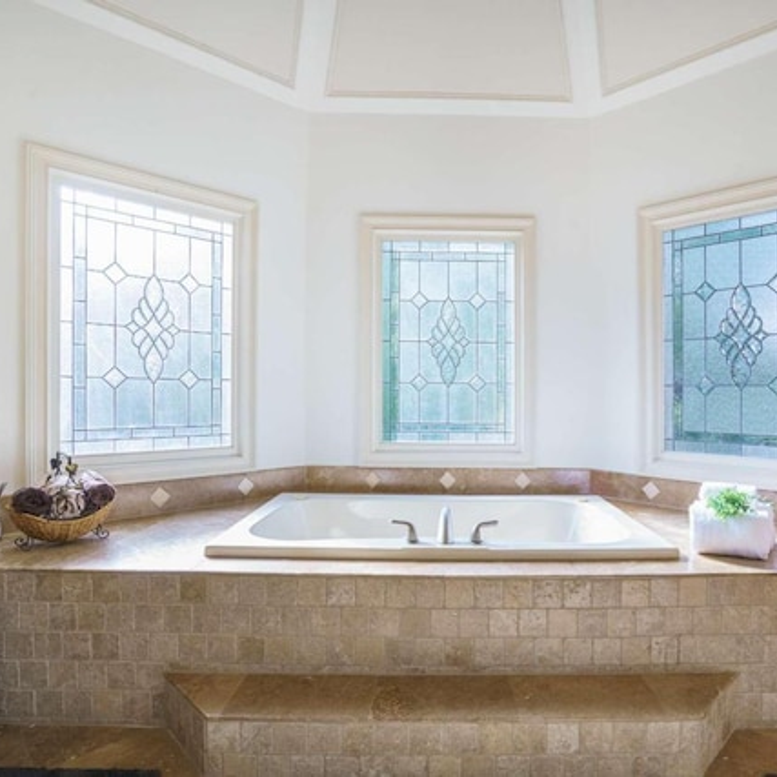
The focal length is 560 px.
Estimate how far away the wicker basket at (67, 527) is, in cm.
214.5
